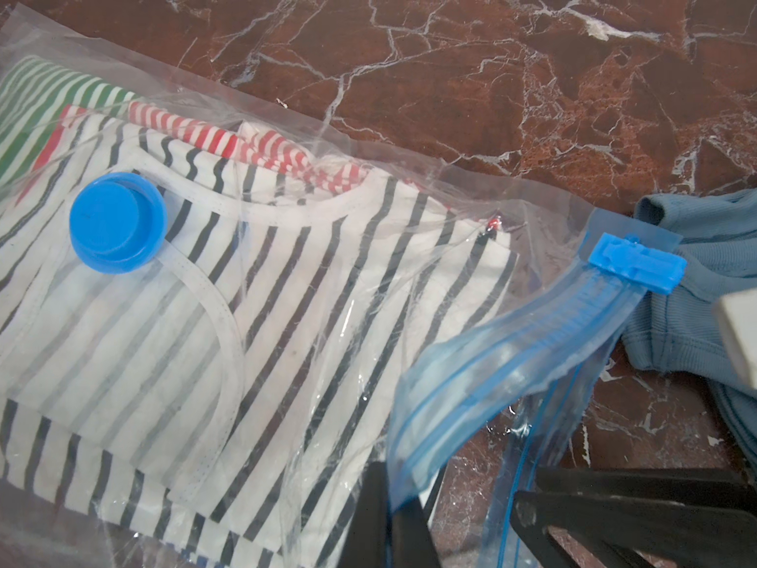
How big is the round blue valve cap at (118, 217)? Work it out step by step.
Physical size ~ 5.1 cm
Endpoints: (118, 173), (118, 273)
Apparent size = 273 - 173 = 100 px
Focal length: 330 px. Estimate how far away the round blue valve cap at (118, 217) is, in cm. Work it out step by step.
Distance = focal length * physical size / apparent size = 330 * 5.1 / 100 = 16.8 cm
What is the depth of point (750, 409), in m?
0.194
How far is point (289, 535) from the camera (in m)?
0.162
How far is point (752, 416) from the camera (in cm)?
19.3
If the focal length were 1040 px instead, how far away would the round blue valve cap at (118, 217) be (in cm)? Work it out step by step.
Distance = focal length * physical size / apparent size = 1040 * 5.1 / 100 = 53.0 cm
